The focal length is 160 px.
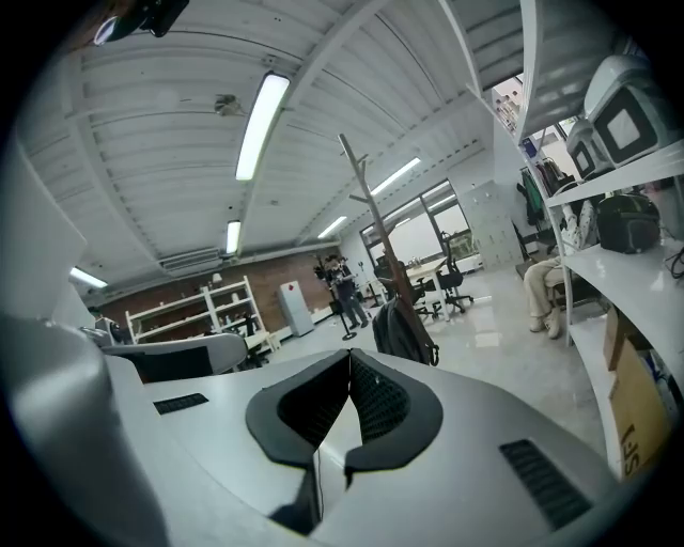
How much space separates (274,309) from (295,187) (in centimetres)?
326.7

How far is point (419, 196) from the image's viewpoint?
4085mm

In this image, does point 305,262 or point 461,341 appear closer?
point 461,341

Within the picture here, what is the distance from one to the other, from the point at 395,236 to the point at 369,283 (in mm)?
1753

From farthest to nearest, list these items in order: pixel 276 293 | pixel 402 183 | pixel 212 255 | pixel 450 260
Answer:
1. pixel 276 293
2. pixel 402 183
3. pixel 212 255
4. pixel 450 260

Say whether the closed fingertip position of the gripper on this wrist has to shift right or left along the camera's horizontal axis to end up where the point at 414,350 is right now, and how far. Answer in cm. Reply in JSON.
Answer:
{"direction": "right", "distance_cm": 25.8}

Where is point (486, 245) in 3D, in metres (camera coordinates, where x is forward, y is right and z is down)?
(2.794, 2.919, -0.565)

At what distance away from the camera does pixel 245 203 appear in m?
2.29

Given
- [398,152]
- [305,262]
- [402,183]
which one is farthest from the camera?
[305,262]

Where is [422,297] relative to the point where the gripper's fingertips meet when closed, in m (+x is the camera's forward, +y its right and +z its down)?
(2.055, 1.049, 0.314)

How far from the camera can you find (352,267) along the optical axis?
5.43 metres

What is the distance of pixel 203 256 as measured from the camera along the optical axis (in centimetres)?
296.3

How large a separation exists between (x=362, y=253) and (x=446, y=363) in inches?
167.12

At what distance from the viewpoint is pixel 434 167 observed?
11.341ft

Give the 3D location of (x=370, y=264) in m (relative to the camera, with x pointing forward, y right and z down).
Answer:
(5.147, 0.679, -0.236)

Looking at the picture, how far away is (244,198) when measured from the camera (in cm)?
228.3

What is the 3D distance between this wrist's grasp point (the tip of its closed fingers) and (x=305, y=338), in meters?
4.22

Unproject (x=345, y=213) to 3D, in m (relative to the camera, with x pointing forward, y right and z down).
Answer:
(4.611, -0.104, -1.739)

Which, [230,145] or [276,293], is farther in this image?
[276,293]

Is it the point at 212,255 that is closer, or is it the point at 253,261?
the point at 212,255

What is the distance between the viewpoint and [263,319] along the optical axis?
157.35 inches

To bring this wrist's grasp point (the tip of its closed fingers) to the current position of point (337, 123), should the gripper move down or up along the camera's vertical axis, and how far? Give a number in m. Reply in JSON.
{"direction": "up", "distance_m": 1.943}

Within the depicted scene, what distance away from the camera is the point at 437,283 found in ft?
6.16

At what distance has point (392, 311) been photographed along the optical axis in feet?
1.95

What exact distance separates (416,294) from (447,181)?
3.36 meters

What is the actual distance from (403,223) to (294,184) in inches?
132.19

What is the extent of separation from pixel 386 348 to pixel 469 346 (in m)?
1.26
